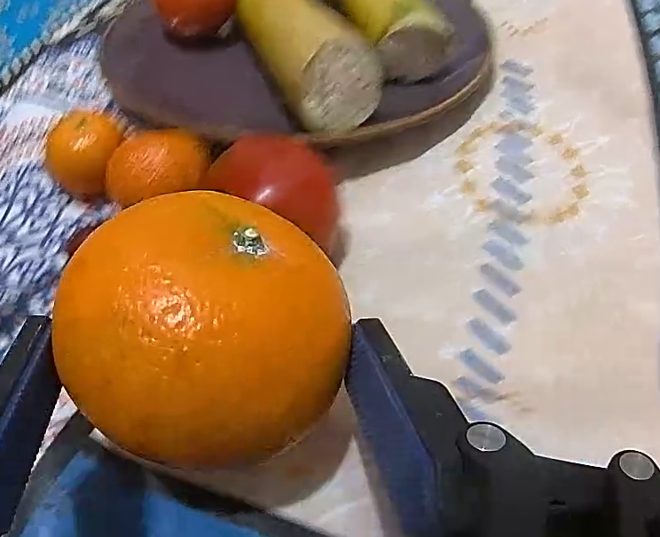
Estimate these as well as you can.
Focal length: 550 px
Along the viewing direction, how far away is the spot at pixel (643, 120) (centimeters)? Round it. About 20 centimeters.
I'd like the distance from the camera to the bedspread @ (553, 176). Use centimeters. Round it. About 20 centimeters.
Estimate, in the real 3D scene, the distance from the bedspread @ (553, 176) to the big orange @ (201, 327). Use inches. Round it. About 6 inches.
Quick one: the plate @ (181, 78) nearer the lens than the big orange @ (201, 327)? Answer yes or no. No.
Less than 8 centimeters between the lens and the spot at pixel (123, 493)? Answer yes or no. No.
